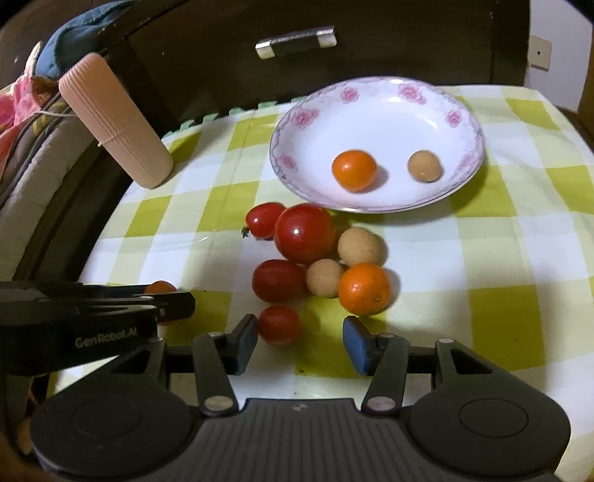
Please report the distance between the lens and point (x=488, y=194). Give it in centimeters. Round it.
18cm

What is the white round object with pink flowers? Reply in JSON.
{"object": "plate"}

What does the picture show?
A black robot gripper reaches toward small red, orange and tan round items on a checkered tablecloth, near a floral-patterned plate holding two more.

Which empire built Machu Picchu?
The Inca Empire

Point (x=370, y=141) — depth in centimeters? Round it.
23cm

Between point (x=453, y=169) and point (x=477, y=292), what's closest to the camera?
Point (x=477, y=292)

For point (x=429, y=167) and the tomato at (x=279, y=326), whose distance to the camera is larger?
Point (x=429, y=167)

